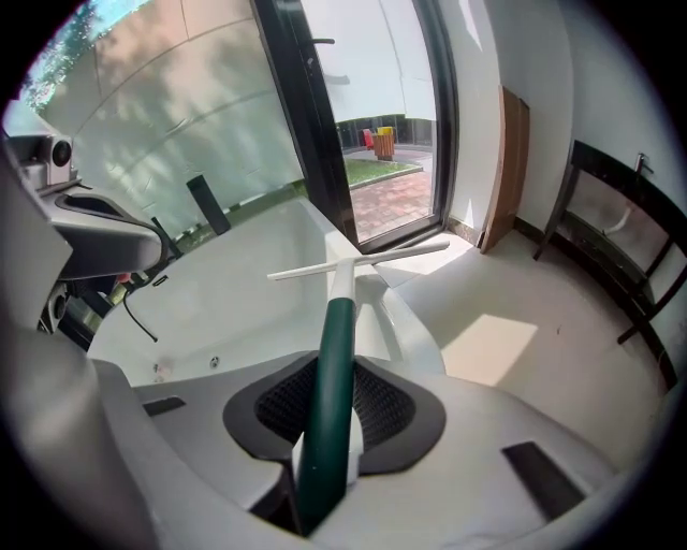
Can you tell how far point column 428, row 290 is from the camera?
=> About 32.4 inches.
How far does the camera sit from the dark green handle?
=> Roughly 3.6 inches from the viewpoint.
